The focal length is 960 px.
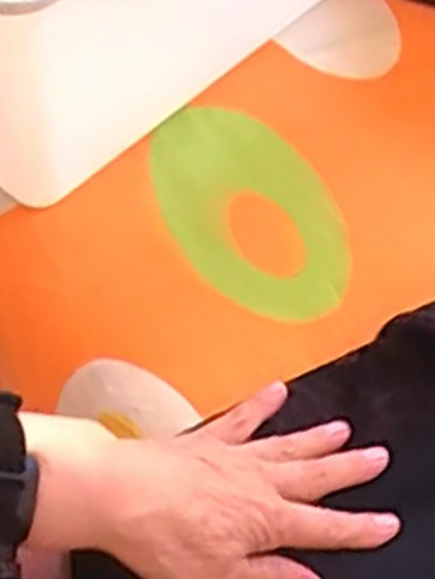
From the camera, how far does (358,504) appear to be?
19.34 inches

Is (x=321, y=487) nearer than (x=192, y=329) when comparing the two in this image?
Yes

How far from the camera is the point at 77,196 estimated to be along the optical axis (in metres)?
0.618

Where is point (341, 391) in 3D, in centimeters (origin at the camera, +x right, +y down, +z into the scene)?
(6.8, 5.6, 53.4)

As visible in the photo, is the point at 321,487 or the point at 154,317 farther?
the point at 154,317

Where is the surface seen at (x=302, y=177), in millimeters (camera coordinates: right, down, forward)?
(52, -70, 605)

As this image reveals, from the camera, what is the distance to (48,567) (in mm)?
484

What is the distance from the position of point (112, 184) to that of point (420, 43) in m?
0.271

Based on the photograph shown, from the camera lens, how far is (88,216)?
0.600 m

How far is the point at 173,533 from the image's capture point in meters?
0.400

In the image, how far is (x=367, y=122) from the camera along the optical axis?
67.7 centimetres

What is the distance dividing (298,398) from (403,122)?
25.1 cm

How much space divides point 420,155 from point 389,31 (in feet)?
0.412

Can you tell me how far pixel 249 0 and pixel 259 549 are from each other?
0.364 metres

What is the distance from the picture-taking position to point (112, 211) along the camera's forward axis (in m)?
0.598

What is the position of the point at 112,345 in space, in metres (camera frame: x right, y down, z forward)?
(-0.063, 0.033, 0.571)

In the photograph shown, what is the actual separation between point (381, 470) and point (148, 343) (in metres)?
0.155

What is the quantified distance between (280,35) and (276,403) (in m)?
0.328

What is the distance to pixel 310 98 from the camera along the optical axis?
681 millimetres

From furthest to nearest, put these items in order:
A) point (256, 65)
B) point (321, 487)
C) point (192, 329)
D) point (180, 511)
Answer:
point (256, 65) > point (192, 329) > point (321, 487) > point (180, 511)

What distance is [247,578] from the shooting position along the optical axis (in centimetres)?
42.2

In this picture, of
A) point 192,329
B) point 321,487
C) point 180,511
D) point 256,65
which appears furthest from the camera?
point 256,65
